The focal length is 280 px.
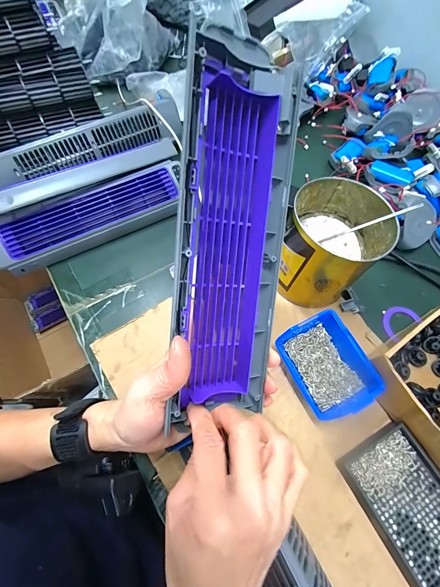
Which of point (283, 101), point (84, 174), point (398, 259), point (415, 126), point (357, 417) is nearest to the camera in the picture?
point (283, 101)

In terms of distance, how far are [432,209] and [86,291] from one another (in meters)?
0.545

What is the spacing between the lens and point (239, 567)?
0.528ft

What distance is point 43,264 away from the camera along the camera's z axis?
1.298 ft

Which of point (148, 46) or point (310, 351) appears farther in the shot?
point (148, 46)

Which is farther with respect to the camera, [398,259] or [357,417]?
[398,259]

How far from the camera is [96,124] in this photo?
42.0cm

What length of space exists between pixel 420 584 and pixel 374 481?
0.282 ft

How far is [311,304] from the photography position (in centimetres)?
39.5

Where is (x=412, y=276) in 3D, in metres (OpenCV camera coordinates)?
(0.305, -0.026, 0.446)

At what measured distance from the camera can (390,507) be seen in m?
0.298

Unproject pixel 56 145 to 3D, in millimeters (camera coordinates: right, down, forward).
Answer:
(-236, -214, 407)

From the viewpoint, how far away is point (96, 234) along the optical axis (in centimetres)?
40.4

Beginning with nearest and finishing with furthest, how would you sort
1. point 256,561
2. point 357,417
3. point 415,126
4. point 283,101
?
point 256,561 < point 283,101 < point 357,417 < point 415,126

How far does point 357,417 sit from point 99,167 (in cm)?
47.9

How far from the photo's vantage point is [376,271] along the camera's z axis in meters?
0.438

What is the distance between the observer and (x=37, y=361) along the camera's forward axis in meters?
0.909

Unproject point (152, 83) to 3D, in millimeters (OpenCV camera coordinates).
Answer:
(-130, -405, 544)

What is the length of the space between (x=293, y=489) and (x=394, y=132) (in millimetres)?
608

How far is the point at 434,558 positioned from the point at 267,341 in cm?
28.9

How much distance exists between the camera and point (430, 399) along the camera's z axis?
0.346 metres

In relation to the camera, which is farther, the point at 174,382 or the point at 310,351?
the point at 310,351
